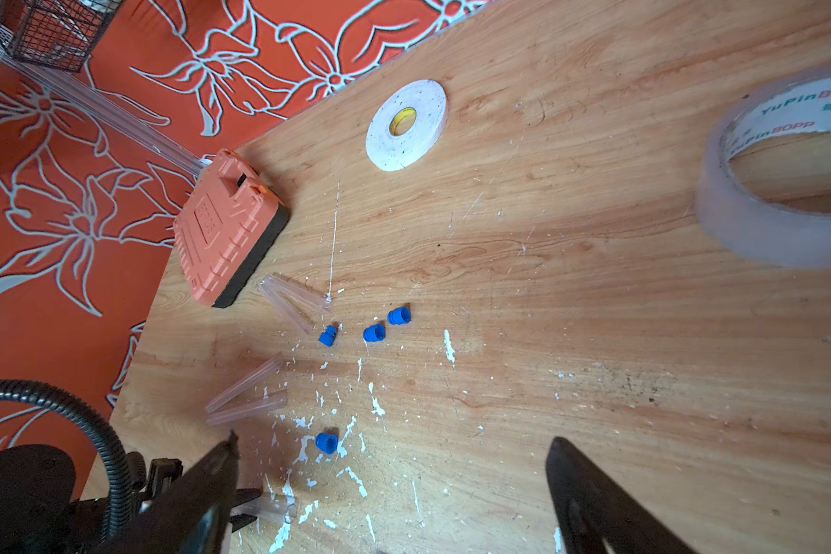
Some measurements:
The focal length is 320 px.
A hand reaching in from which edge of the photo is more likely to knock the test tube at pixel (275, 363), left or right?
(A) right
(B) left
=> (B)
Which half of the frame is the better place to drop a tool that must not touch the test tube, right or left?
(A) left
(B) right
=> (B)
